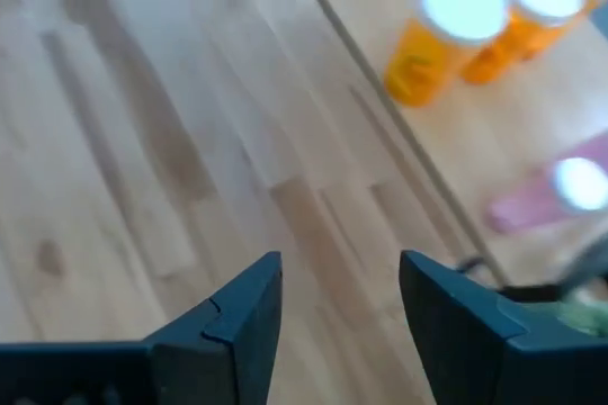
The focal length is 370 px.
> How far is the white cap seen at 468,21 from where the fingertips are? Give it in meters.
0.143 m
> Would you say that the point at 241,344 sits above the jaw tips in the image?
no
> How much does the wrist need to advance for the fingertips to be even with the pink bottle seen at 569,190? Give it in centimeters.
8.4 cm
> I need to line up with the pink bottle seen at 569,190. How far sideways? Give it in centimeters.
12.4 cm to the right
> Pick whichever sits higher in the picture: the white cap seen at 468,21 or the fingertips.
the white cap seen at 468,21
